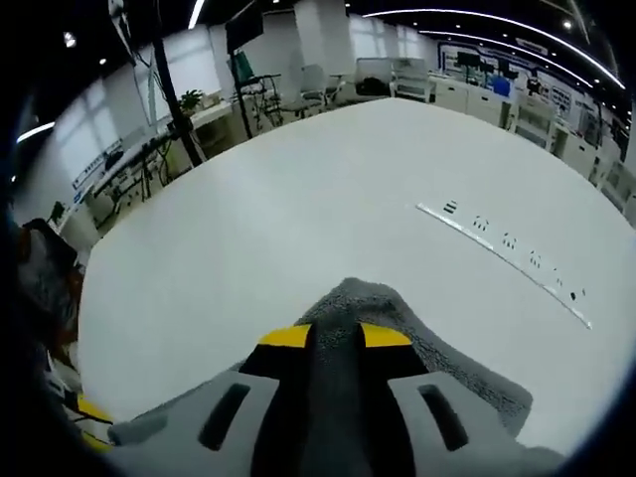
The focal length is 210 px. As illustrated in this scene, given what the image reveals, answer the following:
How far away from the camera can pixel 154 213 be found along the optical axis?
0.321 metres

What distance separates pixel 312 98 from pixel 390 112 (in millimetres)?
2491

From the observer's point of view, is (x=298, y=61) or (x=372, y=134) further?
(x=298, y=61)

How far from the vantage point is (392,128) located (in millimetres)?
440

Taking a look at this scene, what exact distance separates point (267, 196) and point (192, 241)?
127 millimetres

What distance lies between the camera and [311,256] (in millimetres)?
205

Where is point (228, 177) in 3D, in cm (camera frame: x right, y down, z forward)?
(-19.2, -10.6, 35.7)

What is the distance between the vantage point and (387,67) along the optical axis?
5.955 feet

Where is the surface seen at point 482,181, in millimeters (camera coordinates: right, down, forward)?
(245, -83, 264)

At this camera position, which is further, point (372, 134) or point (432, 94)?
point (432, 94)

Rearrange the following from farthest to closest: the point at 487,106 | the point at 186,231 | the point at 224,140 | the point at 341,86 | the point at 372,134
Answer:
the point at 224,140
the point at 341,86
the point at 487,106
the point at 372,134
the point at 186,231

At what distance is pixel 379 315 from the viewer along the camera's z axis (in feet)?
0.444

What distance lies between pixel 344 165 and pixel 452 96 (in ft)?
7.665

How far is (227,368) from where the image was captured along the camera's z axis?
13.1 cm

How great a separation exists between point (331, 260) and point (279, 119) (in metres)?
3.013

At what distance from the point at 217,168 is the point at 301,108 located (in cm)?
243.3

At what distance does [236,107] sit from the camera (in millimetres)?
1568

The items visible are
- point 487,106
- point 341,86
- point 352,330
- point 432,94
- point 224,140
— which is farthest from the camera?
point 224,140

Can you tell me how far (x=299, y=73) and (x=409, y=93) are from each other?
5.738ft

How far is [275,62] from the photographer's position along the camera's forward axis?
3.225 m

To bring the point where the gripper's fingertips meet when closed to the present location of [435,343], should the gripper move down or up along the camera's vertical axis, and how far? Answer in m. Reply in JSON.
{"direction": "down", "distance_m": 0.018}

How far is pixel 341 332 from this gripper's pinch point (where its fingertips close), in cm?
1.1

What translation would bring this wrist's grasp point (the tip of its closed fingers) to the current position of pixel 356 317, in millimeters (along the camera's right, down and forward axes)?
(7, 2, 8)

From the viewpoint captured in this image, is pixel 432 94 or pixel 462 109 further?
pixel 432 94

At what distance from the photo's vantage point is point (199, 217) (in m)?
0.280

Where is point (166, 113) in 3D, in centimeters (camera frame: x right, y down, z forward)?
(-312.4, -229.5, 262.3)

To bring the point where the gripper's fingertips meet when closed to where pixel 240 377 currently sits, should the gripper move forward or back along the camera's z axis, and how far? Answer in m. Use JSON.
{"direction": "back", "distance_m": 0.069}
